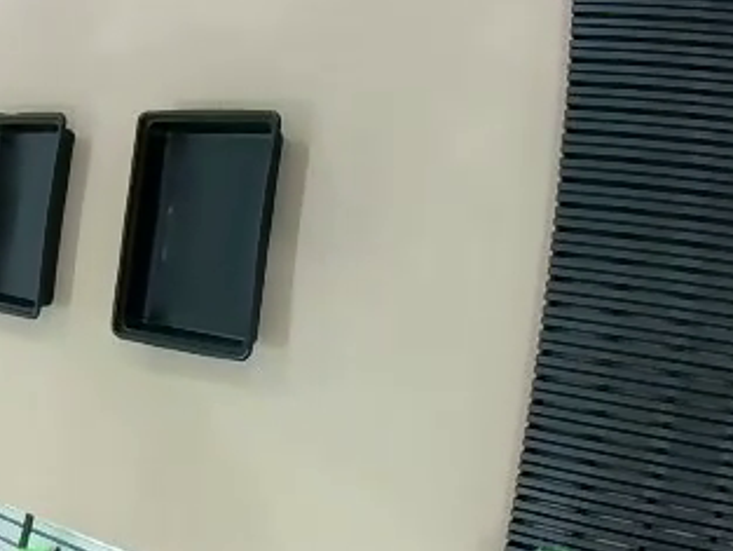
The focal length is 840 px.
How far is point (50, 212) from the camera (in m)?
0.743
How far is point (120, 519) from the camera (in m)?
0.734
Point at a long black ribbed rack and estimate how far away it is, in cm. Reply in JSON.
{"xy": [684, 303], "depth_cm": 46.9}
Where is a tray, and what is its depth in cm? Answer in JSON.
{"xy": [190, 287], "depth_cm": 68.6}
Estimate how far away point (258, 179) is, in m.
0.651
